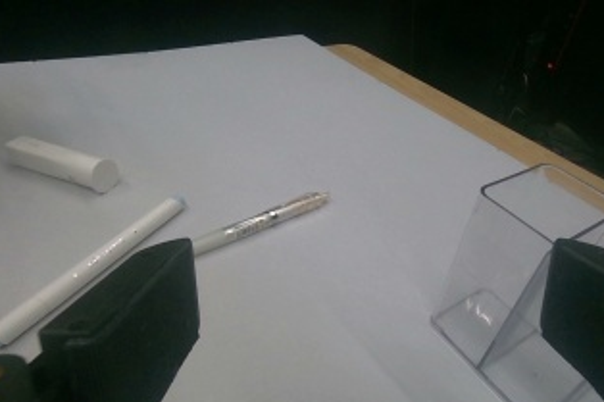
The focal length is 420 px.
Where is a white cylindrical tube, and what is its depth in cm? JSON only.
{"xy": [66, 164], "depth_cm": 31.7}
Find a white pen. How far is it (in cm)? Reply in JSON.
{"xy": [20, 320], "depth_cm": 22.4}
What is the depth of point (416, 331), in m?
0.258
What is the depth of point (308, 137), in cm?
43.0
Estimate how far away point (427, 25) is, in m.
1.497
